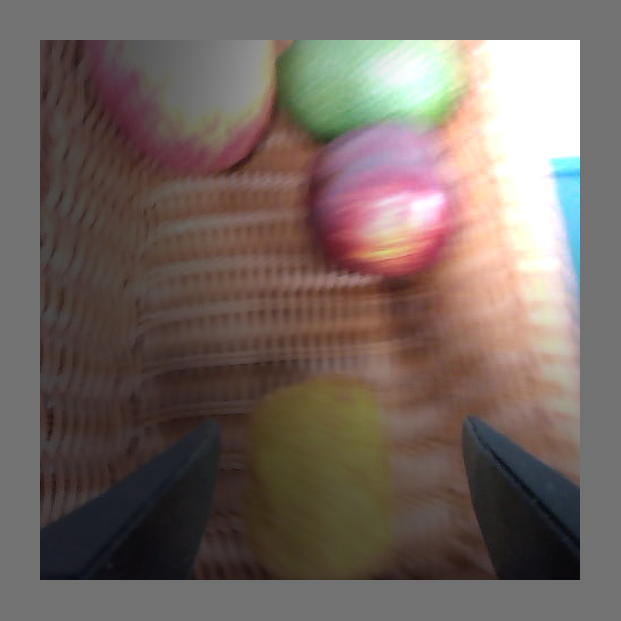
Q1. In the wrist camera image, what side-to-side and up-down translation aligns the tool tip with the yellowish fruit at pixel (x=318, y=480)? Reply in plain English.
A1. Getting the TCP in line with the yellowish fruit at pixel (x=318, y=480) takes 0.9 centimetres left and 3.8 centimetres down.

